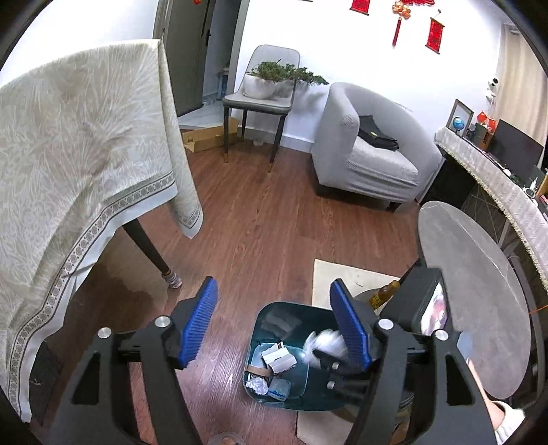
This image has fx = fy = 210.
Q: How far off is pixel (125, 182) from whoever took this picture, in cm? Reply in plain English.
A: The range from the camera to pixel (125, 182) is 25.5 cm.
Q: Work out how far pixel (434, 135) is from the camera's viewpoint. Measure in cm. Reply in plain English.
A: The image puts pixel (434, 135) at a depth of 125.8 cm.
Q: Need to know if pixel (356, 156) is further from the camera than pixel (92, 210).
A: Yes.
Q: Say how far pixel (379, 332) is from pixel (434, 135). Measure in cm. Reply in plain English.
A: A string stretched from pixel (379, 332) to pixel (434, 135) would measure 196.1 cm.
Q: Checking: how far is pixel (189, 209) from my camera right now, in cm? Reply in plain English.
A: From where the picture was taken, pixel (189, 209) is about 43.1 cm away.
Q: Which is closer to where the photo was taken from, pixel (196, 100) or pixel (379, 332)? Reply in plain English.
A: Measured from the camera, the closer of pixel (196, 100) and pixel (379, 332) is pixel (379, 332).
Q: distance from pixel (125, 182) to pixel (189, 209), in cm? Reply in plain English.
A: Pixel (125, 182) and pixel (189, 209) are 18.3 cm apart.
